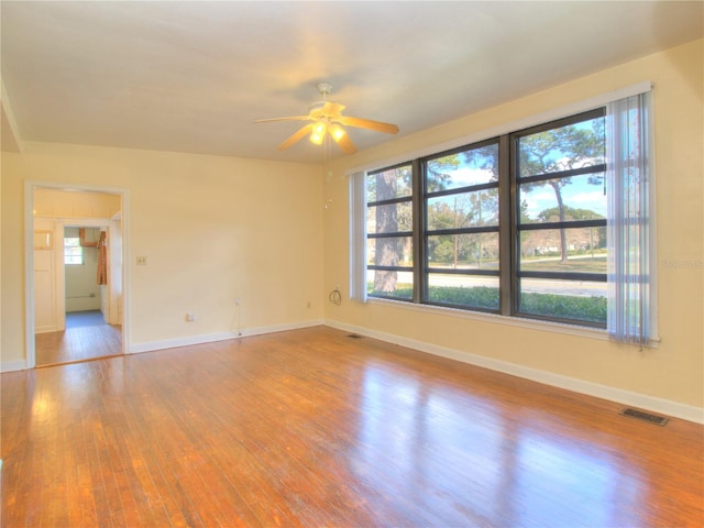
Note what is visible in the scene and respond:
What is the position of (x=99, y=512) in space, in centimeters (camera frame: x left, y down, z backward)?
(133, 130, -199)

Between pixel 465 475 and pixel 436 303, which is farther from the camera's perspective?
pixel 436 303

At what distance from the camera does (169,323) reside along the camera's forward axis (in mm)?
5492

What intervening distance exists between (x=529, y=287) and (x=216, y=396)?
333cm

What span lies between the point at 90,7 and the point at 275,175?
13.6ft

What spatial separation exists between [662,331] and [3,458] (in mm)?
4883

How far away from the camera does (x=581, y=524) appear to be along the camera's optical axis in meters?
1.84

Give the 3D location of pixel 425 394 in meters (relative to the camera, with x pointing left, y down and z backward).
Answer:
(-0.68, 1.22, -3.54)

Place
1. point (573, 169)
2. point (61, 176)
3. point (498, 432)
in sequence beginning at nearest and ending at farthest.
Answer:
point (498, 432), point (573, 169), point (61, 176)

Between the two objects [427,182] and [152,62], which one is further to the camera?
[427,182]

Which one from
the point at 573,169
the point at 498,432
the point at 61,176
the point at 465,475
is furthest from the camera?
the point at 61,176

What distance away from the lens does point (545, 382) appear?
3730mm

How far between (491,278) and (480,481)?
8.31ft

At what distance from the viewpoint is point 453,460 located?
242cm

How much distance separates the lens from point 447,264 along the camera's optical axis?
484cm

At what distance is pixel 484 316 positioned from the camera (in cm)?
430

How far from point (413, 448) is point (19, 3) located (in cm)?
365

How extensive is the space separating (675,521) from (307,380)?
9.72ft

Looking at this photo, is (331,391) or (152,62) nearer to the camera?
(152,62)

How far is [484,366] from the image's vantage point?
427 cm

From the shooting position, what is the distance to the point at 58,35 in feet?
8.30

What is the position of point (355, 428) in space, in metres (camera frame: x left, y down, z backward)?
(-0.03, 1.26, -2.89)

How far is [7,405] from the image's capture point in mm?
3441
